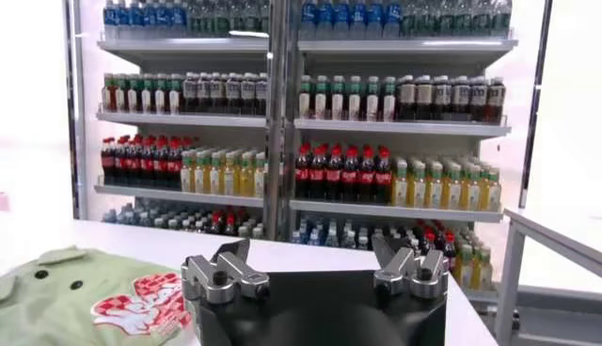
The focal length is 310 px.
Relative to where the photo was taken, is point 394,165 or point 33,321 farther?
point 394,165

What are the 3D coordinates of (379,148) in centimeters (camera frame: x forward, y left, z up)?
(152.4, -36.7, 14.0)

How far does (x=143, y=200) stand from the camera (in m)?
1.803

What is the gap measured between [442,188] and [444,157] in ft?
0.844

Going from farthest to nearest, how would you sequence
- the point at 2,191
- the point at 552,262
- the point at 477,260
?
the point at 2,191 → the point at 552,262 → the point at 477,260

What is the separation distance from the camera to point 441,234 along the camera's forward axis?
134.3 cm

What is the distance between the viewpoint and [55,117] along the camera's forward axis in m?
2.218

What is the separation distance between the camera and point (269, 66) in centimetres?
123.8

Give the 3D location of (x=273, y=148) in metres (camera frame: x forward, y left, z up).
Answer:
(1.287, 0.128, 0.118)

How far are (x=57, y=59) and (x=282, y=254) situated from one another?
2.435 metres

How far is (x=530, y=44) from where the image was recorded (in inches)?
59.04

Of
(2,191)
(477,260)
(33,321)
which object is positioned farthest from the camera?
(2,191)

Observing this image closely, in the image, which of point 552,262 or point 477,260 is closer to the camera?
point 477,260

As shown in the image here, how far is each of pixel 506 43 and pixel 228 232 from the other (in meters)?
1.409

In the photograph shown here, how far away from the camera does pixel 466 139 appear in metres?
1.550

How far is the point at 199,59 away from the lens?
1613mm

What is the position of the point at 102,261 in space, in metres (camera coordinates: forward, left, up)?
(0.466, 0.303, -0.128)

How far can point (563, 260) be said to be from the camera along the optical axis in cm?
167.2

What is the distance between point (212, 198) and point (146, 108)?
1.797 ft

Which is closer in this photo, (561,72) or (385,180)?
(385,180)

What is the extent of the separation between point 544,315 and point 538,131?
101.7 cm

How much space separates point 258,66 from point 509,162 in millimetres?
1365

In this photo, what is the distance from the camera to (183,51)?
144.9 cm
